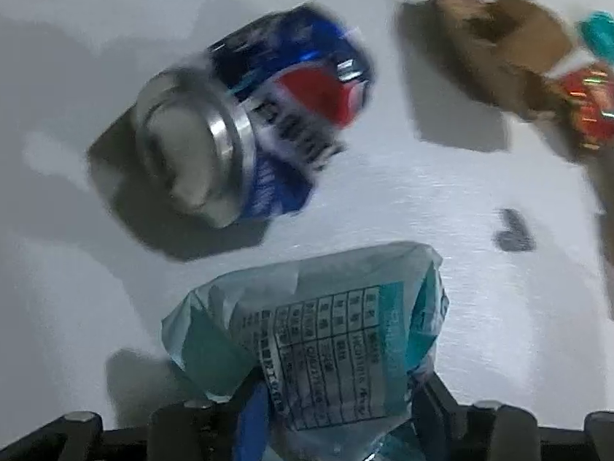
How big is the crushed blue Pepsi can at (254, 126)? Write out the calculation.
Actual size: about 10.4 cm
Edges: (159, 180), (369, 63)
Size in pixels = sqrt((369 - 159)^2 + (180 - 63)^2) = 240 px
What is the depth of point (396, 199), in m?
0.273
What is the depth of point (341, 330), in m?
0.127
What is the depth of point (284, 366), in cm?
13.1
